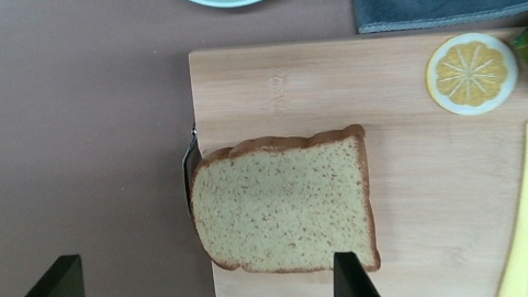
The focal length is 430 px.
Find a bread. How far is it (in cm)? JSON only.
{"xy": [280, 201], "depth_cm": 33.0}
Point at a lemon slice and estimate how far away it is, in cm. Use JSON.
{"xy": [472, 69], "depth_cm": 29.4}
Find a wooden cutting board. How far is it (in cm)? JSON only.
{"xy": [446, 168], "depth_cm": 31.6}
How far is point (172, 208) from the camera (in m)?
0.381
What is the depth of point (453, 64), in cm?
29.5
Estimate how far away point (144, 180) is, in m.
0.380
